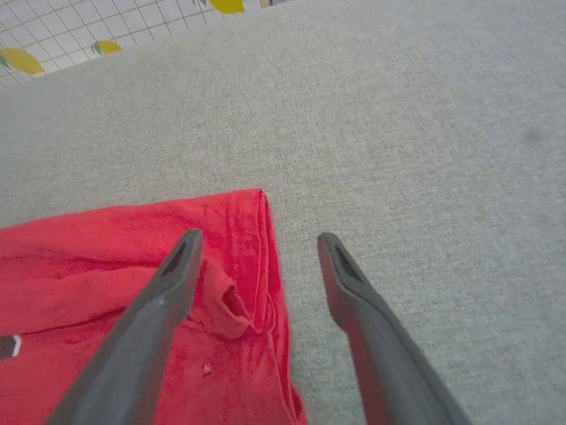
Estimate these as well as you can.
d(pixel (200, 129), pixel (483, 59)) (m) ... 0.20
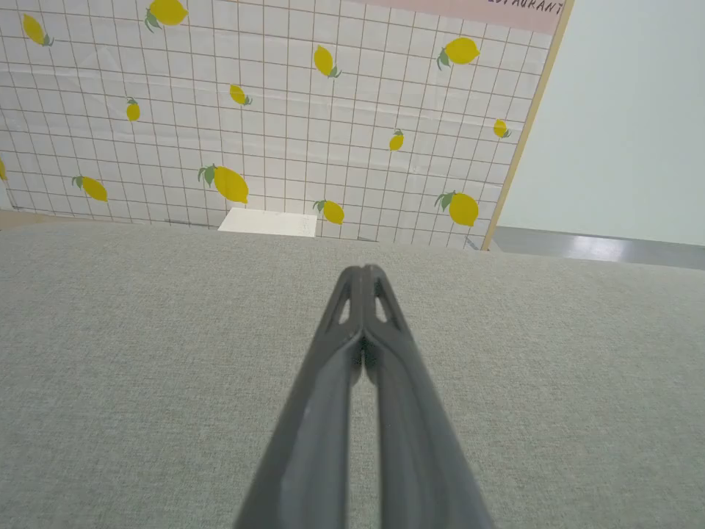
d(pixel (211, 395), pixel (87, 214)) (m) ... 0.94
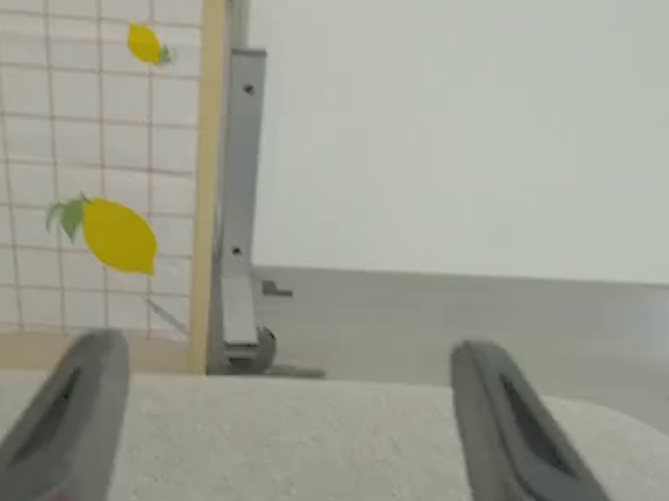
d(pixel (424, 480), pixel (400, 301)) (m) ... 0.87
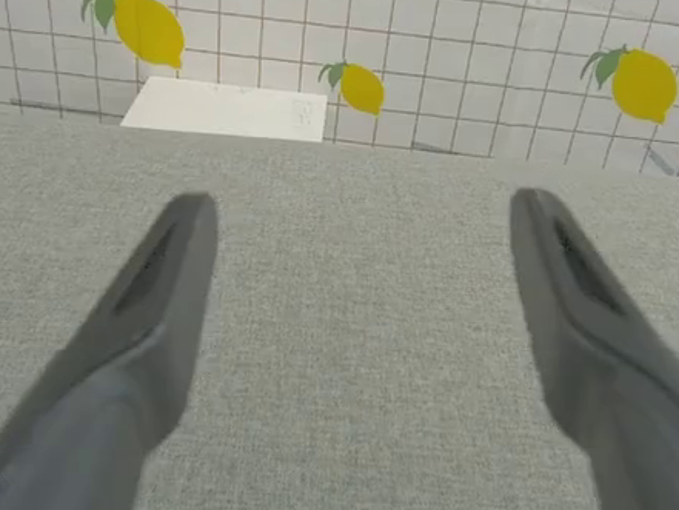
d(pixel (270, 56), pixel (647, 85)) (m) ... 0.45
